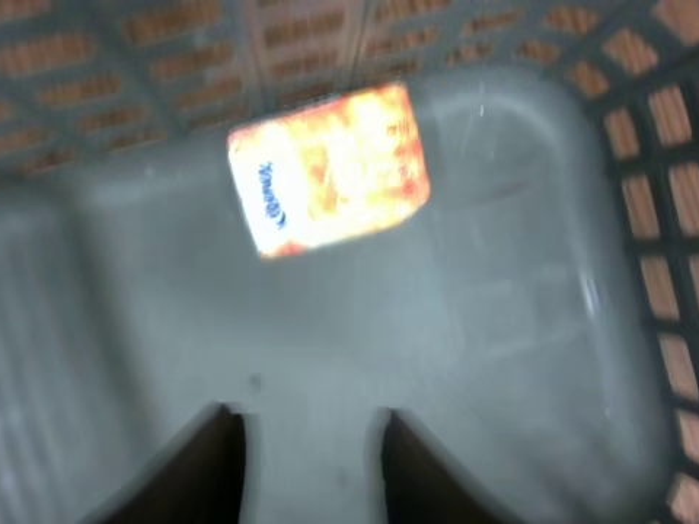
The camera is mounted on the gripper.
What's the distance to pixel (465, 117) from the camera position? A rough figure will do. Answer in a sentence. That's 22 cm.
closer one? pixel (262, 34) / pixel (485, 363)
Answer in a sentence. Pixel (262, 34) is closest.
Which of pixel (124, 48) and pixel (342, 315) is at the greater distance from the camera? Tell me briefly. Pixel (342, 315).
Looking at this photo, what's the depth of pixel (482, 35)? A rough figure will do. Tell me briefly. Depth: 19 cm.
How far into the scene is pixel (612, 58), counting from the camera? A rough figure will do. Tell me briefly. Maybe 19 cm.
